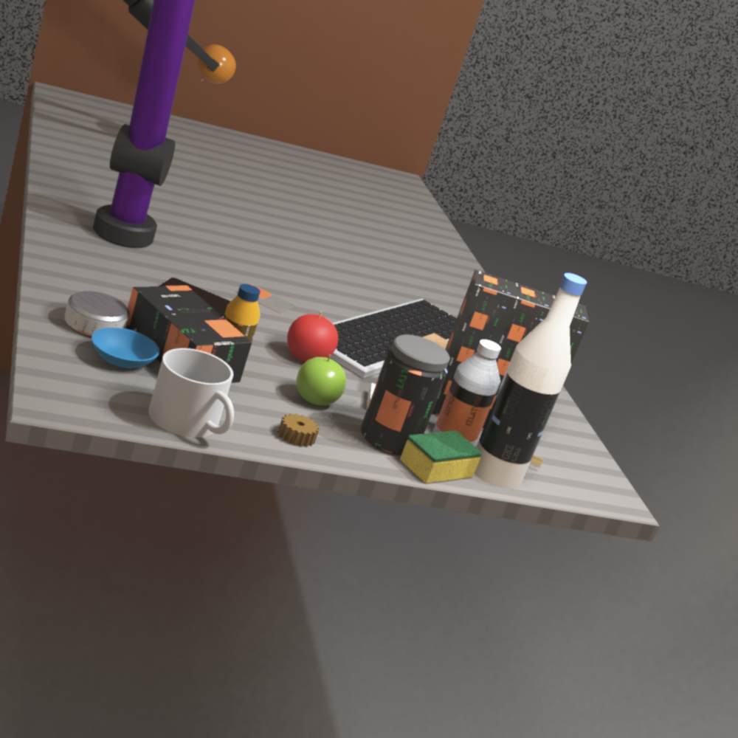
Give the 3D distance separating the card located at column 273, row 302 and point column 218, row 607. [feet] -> 2.4
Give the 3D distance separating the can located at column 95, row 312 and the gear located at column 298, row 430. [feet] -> 1.1
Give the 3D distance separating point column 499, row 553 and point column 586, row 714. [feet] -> 1.7
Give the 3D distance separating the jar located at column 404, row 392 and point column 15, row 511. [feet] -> 3.9
